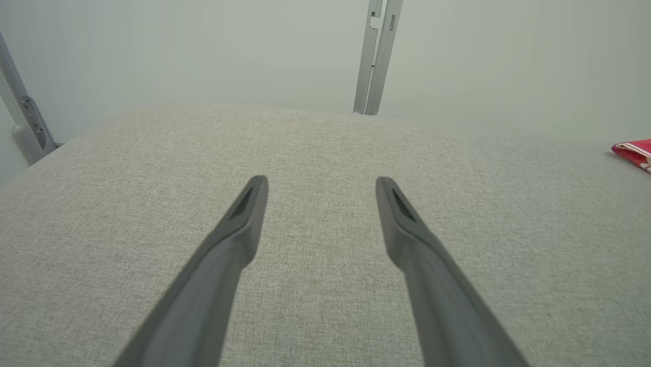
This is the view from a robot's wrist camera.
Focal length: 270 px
Camera-to-pixel column 280, row 284 range? -> 19.8 cm
Work out how far pixel column 357, row 138 is from pixel column 355, row 308. -> 23.5 cm
Could you estimate how far pixel column 108, row 0 is from the camera? -> 61.0 cm
Give me the range from the camera to pixel column 357, row 138. -> 37.2 cm
I want to know how far pixel column 270, row 104 is from the camera. -> 78.0 cm
What is the distance between the camera and pixel column 355, row 308? -> 19.1 cm
